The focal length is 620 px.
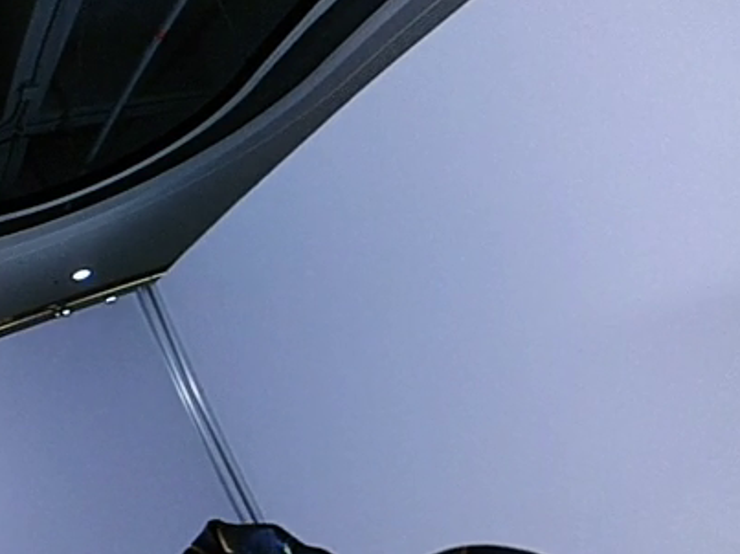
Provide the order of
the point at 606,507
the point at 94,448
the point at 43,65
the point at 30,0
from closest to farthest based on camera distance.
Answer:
the point at 606,507 < the point at 94,448 < the point at 30,0 < the point at 43,65

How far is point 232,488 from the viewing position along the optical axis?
983 mm

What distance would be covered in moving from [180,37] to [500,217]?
3.573m

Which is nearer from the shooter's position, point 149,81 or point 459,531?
point 459,531

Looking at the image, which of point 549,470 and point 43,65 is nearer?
point 549,470

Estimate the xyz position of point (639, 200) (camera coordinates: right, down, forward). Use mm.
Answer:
(204, -60, 442)

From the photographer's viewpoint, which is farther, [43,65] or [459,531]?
[43,65]

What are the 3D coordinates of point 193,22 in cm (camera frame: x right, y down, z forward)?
(-105.2, -156.9, 349.7)

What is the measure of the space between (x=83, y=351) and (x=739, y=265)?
2.920ft

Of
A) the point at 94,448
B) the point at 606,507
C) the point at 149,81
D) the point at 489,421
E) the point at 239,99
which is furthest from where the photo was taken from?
the point at 149,81

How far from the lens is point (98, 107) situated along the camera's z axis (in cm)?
319.6

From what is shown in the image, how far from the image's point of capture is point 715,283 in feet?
1.354

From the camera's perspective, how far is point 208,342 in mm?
921

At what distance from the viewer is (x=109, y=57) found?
319.1 cm

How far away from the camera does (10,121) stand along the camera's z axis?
2.790 m

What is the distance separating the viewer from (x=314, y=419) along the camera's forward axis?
0.790 meters

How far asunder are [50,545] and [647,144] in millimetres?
902

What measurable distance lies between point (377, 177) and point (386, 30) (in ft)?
8.869

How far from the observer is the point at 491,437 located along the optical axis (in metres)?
0.597

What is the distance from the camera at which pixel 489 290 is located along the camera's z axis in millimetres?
560

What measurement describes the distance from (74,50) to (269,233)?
9.448 feet

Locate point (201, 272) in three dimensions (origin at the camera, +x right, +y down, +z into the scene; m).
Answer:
(-0.245, -0.008, 0.883)

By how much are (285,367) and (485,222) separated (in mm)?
373
